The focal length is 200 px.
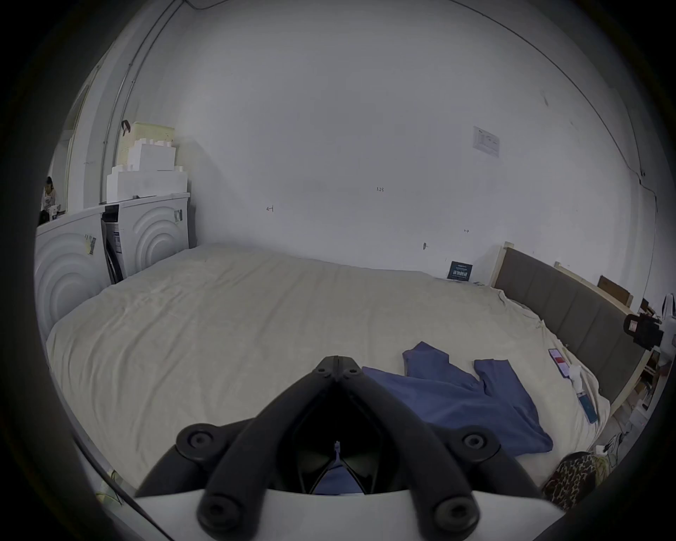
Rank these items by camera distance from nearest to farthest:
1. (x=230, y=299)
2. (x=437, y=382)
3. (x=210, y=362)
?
(x=210, y=362) → (x=437, y=382) → (x=230, y=299)

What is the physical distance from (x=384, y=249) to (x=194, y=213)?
54.24 inches

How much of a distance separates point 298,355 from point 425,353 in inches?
13.31

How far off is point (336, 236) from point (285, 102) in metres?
0.933

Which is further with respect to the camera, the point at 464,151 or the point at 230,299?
the point at 464,151

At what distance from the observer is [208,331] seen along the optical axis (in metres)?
0.451

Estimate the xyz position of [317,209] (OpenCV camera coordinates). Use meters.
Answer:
(-0.124, -0.365, 1.137)

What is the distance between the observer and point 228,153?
104.2 cm

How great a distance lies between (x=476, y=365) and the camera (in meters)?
0.441

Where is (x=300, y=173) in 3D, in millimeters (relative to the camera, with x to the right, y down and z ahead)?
(-221, -571, 1072)

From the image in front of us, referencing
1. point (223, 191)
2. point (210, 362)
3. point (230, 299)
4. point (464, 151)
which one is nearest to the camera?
point (210, 362)

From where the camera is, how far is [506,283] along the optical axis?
0.970 meters

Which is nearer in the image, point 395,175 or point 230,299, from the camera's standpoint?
point 230,299

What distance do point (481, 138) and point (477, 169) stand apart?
228 mm

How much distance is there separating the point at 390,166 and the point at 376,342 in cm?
95.6

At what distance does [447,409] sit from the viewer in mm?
326

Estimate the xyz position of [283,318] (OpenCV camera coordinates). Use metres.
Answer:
(-0.163, 0.144, 0.573)

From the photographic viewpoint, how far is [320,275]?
0.936 metres

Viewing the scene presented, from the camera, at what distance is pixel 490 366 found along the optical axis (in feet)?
1.430

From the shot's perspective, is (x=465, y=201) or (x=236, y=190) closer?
(x=465, y=201)

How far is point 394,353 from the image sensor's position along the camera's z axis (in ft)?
1.628

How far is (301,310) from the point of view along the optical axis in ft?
2.066

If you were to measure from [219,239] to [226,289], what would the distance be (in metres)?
0.777
